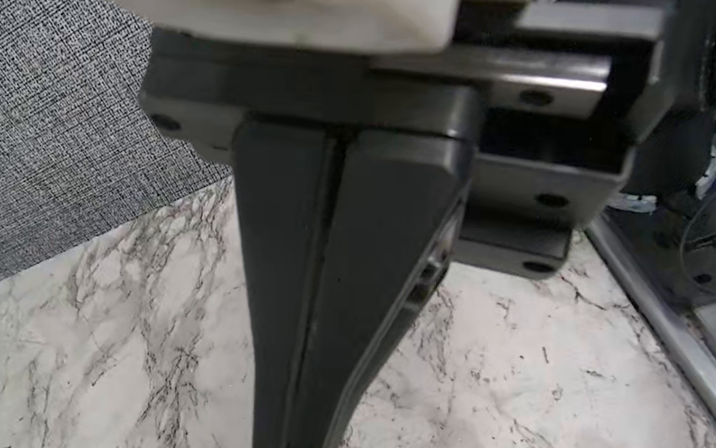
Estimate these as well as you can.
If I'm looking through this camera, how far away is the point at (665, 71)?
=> about 115 millimetres
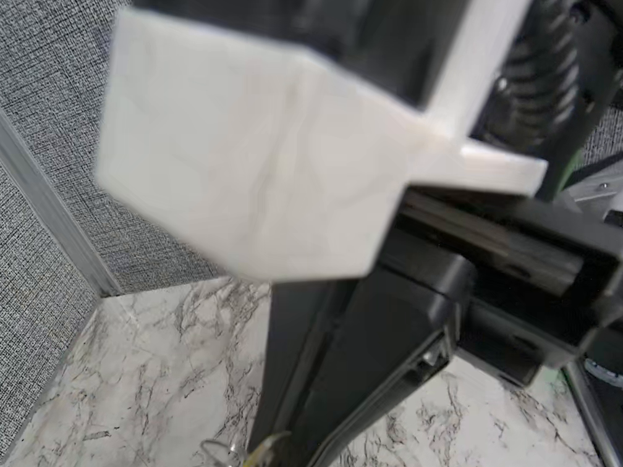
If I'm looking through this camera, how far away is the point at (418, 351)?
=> about 102 millimetres
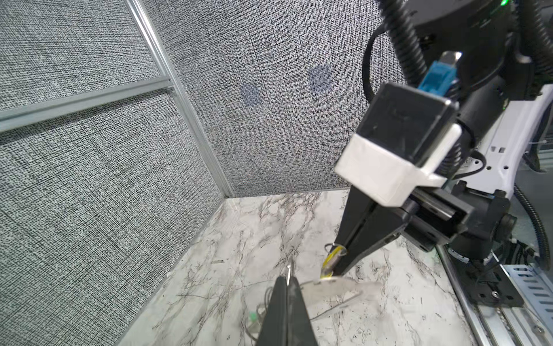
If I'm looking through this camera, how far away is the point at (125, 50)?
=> about 563 millimetres
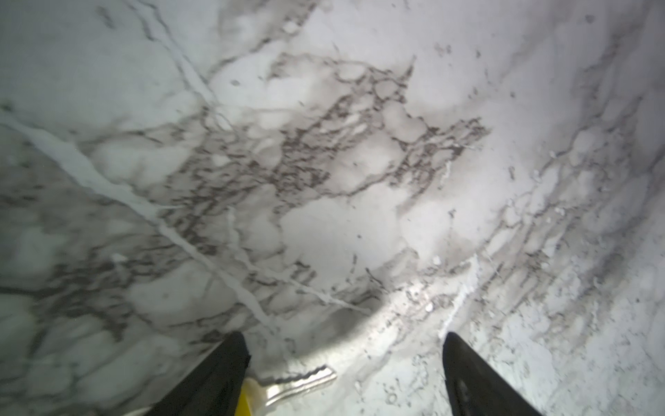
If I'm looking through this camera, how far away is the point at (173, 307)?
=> about 90 millimetres
